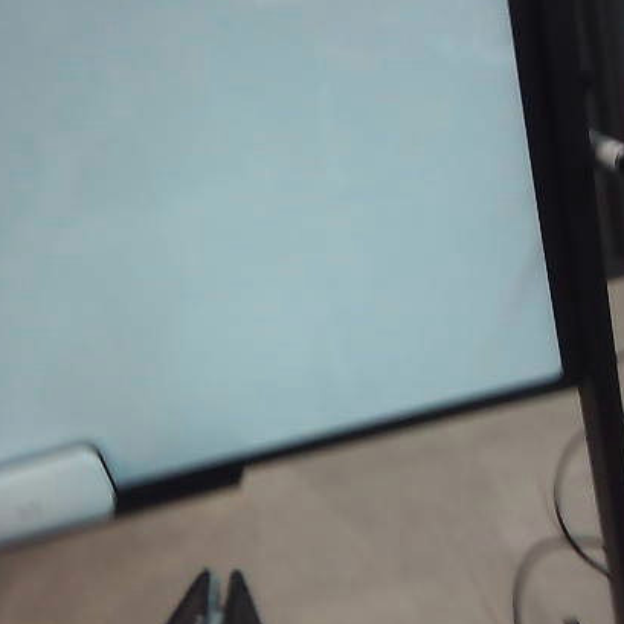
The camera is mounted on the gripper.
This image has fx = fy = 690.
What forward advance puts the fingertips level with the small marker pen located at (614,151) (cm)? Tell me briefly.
Estimated 38.2 cm.
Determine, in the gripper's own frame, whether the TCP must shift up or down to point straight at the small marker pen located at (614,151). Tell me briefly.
You'd move down.
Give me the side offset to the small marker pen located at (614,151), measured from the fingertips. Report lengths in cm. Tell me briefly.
That's 21.3 cm right.
